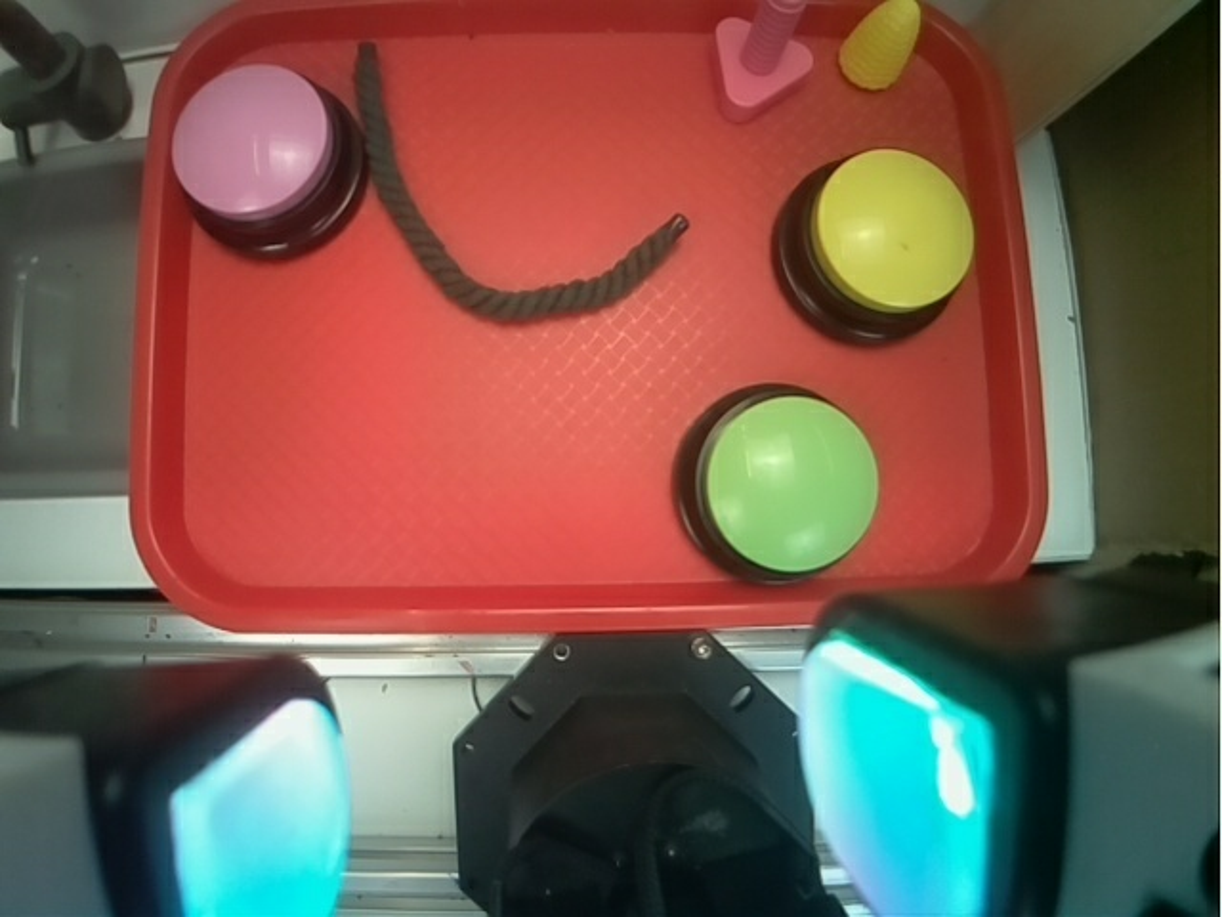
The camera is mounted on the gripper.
the green button located at (791, 486) aperture needed - 0.070 m.
camera-to-green button located at (791, 486) distance - 0.249 m.
